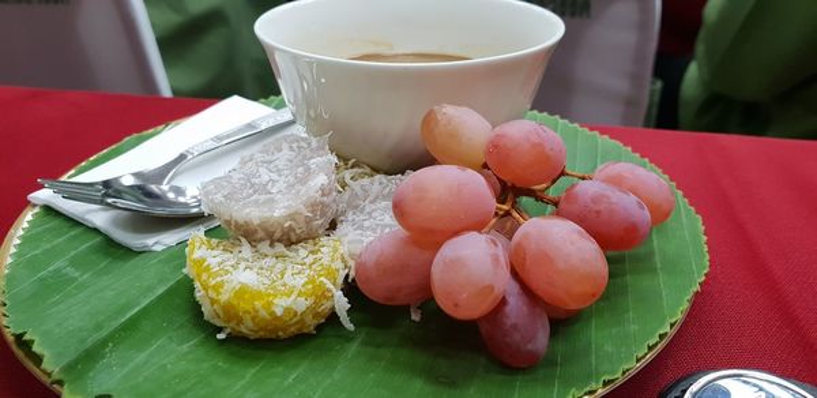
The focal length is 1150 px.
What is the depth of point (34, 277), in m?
0.33
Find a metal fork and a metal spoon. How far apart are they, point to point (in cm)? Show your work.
Metal fork: pixel (168, 168), depth ≈ 38.9 cm
Metal spoon: pixel (155, 199), depth ≈ 36.4 cm
Gap across the image ≈ 1.1 cm
Depth gap = 38.9 − 36.4 = 2.5 cm
Distance = √(gap across the image² + depth gap²) = √(1.1² + 2.5²) = 2.7 cm
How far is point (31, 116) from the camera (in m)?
0.47
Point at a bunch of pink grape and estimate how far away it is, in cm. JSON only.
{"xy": [500, 236], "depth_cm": 31.1}
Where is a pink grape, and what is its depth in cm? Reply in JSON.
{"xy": [443, 202], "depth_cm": 30.0}
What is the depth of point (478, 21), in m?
0.41
